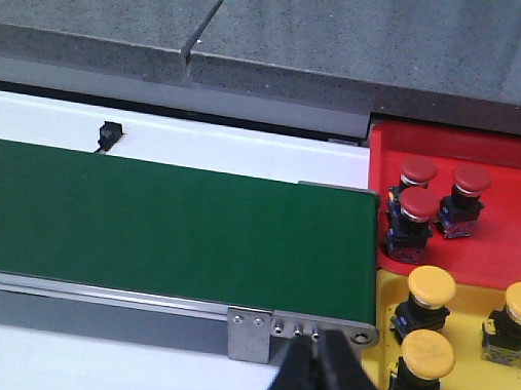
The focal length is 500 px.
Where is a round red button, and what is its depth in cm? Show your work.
Pixel: (418, 202)
Edge pixels: (405, 189), (432, 216)
Size in pixels = sqrt((432 - 405)^2 + (216 - 189)^2) = 38 px
True size ≈ 3.7 cm
Distance from the camera = focal length * true size / size in pixels = 500 * 3.7 / 38 = 48.7 cm
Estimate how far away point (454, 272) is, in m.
0.47
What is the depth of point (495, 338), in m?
0.42
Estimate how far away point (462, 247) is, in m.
0.53
